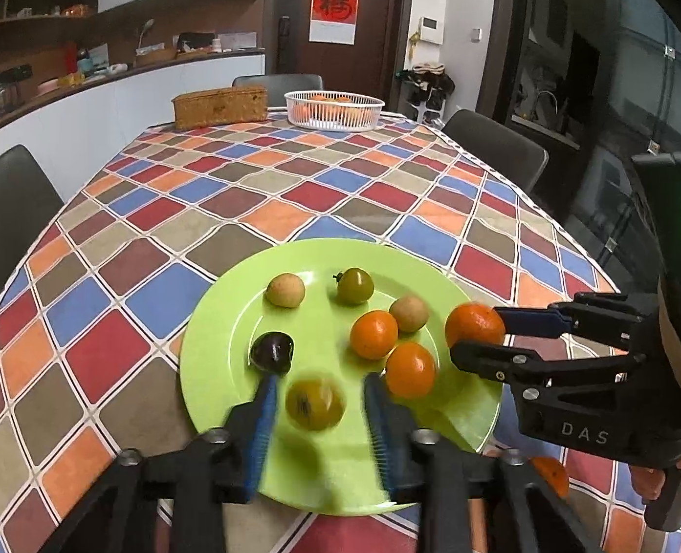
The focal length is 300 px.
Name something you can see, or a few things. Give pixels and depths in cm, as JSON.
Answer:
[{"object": "green tomato", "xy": [354, 285], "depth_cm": 22.4}, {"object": "wicker box", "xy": [220, 106], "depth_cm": 65.4}, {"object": "green plate", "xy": [221, 363], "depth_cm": 17.3}, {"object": "larger orange", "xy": [474, 324], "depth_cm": 16.6}, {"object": "white basket", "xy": [335, 108], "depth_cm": 63.1}, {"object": "dark purple fruit", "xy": [273, 353], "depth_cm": 17.1}]

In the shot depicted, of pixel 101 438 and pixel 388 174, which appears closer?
pixel 101 438

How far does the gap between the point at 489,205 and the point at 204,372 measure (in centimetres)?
47.5

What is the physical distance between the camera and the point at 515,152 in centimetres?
57.0

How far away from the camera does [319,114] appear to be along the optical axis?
0.65m

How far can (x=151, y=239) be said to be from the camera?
286 millimetres

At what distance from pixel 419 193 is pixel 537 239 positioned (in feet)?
0.65

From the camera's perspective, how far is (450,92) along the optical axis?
66.93 inches

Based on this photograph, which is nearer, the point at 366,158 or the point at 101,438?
the point at 101,438

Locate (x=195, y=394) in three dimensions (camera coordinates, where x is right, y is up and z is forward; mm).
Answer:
(-83, -67, 149)

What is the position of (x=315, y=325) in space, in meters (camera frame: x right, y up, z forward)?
(-0.018, -0.036, 0.217)

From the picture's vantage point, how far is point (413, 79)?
169.5 cm

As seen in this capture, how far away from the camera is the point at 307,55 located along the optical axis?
1.75m

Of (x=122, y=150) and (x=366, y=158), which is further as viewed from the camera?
(x=122, y=150)

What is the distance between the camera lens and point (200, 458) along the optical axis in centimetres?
6.0

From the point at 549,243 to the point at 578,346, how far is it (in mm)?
218

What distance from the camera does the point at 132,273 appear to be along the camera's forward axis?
24.4 cm

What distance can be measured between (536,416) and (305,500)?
0.11 m
